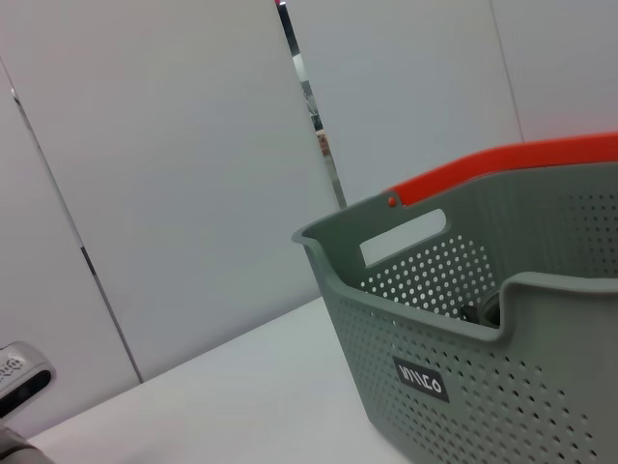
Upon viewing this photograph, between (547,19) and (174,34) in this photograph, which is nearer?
(547,19)

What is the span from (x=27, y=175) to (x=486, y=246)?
61.1 cm

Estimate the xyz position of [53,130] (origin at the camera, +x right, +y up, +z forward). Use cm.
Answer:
(-36.1, 14.3, 81.4)

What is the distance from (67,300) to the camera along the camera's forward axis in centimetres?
84.3

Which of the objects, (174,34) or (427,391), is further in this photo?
(174,34)

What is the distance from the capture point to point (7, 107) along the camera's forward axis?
79.1 cm

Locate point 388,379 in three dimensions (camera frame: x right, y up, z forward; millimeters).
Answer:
(57, -112, 452)

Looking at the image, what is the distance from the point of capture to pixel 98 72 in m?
0.826

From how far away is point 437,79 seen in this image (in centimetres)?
68.9

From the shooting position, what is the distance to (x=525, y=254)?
613 millimetres

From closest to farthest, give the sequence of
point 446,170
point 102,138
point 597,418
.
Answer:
1. point 597,418
2. point 446,170
3. point 102,138

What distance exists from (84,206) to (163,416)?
0.320m

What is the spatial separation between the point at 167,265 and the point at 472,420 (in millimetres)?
619

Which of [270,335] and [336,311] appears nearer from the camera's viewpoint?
[336,311]

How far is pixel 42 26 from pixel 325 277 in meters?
0.589

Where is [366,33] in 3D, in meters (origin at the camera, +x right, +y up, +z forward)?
(0.068, 0.264, 0.775)

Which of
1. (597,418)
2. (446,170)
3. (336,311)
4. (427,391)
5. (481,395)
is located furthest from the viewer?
(446,170)

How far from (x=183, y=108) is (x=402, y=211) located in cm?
43.0

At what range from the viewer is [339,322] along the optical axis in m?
0.502

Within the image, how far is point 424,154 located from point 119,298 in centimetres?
48.7

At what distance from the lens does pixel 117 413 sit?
77.9 cm

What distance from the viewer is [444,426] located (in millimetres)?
398

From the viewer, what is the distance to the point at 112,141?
0.842 metres
